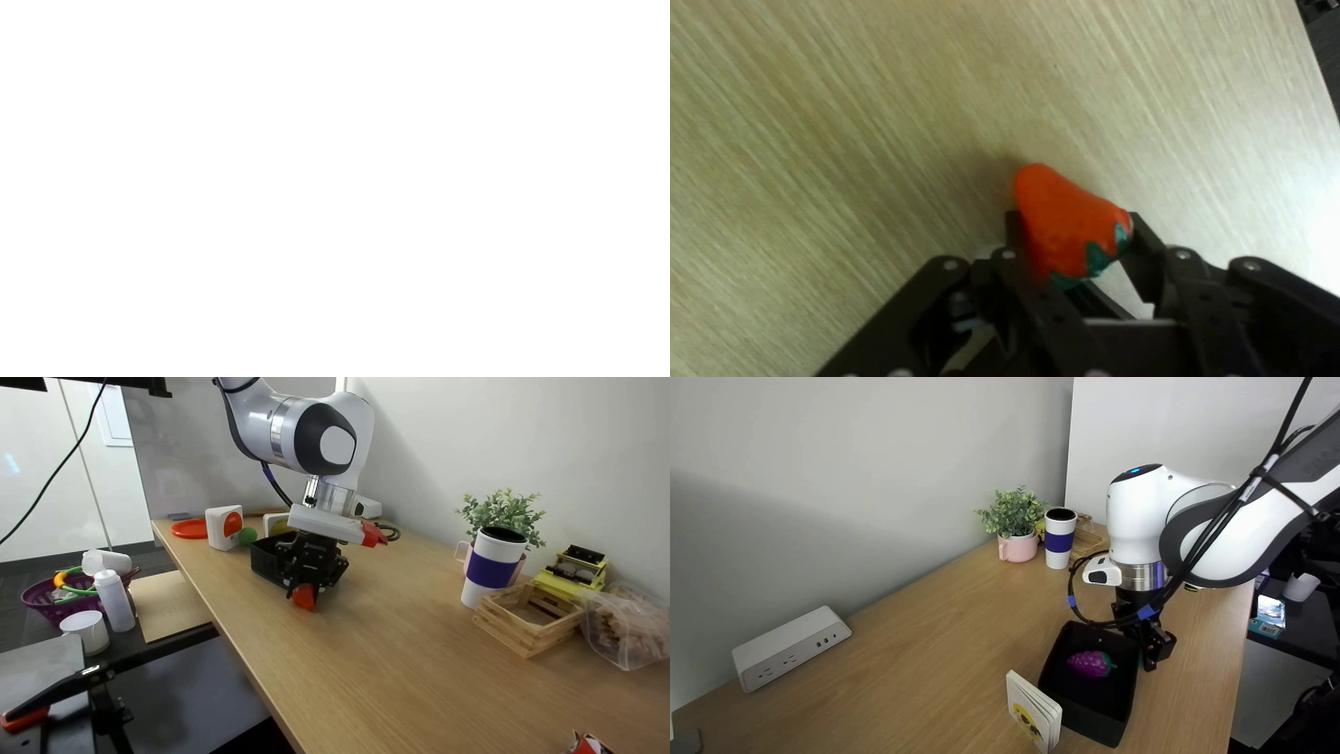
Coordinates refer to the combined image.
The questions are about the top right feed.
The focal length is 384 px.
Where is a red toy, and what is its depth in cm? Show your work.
Position in the image: (1071, 217)
Edges: (1016, 205), (1113, 261)
Size in the image = sqrt((1113 - 1016)**2 + (261 - 205)**2) = 112 px
Real size ~ 4.3 cm
Depth = focal length * real size / size in the image = 384 * 4.3 / 112 = 14.7 cm
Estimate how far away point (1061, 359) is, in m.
0.074
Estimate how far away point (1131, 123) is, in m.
0.172
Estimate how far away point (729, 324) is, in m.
0.155
